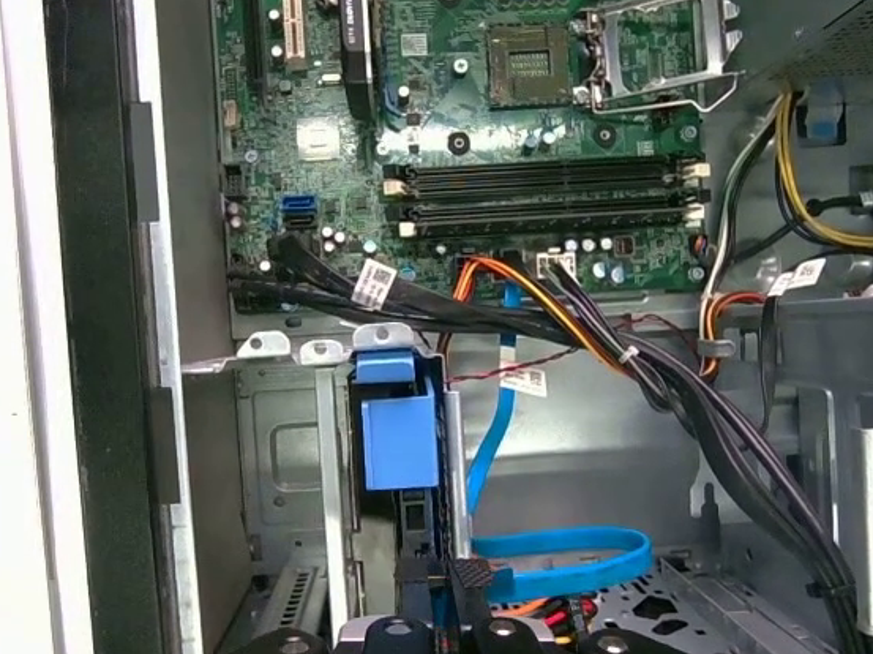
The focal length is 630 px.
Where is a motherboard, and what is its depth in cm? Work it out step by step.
Pixel: (411, 125)
Edges: (221, 127), (700, 127)
Size in the image = 700 - 221 = 479 px
Actual size ~ 24.3 cm
Distance from the camera = focal length * actual size / size in the image = 630 * 24.3 / 479 = 32.0 cm
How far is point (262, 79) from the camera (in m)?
0.311
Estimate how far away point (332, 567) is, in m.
0.185
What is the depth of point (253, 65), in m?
0.309
